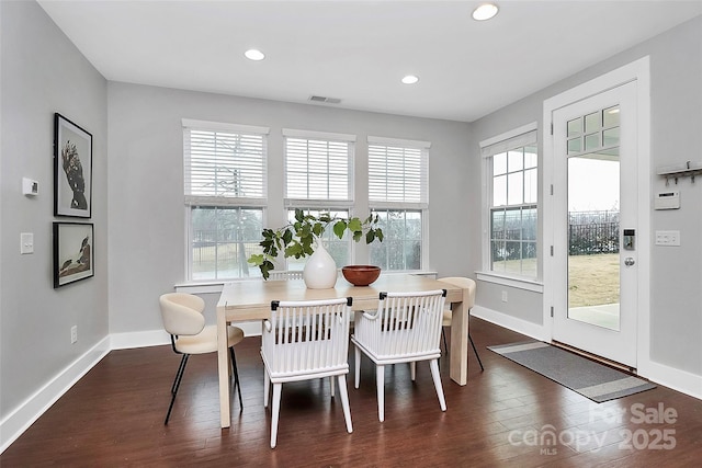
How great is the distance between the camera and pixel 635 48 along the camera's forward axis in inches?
113

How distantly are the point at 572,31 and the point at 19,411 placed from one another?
4.64 meters

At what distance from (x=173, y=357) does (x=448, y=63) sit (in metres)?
3.83

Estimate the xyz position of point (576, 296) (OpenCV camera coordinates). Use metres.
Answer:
(2.26, 0.63, 3.41)

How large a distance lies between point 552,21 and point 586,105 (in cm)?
114

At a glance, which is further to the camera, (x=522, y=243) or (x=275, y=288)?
(x=522, y=243)

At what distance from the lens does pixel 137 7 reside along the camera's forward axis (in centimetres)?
237

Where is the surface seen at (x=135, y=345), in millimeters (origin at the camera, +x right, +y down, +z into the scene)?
(-2275, 1181, 3598)

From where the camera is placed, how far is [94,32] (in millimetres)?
2668

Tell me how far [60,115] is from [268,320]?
225 centimetres

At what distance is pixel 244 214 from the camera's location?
13.1 ft

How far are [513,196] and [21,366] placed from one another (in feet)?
15.8

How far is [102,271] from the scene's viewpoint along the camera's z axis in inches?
133

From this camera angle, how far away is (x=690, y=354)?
2529 millimetres

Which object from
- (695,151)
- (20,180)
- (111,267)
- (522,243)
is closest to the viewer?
(20,180)

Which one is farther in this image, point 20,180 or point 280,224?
point 280,224

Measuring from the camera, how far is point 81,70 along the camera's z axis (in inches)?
116

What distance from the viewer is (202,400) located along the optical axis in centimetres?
246

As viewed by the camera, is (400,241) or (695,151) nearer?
(695,151)

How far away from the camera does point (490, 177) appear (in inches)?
185

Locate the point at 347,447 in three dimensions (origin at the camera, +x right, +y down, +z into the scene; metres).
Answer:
(-0.02, 1.21, 1.93)

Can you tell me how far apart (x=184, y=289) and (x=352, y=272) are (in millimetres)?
2083

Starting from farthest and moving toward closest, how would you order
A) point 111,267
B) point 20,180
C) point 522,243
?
point 522,243, point 111,267, point 20,180
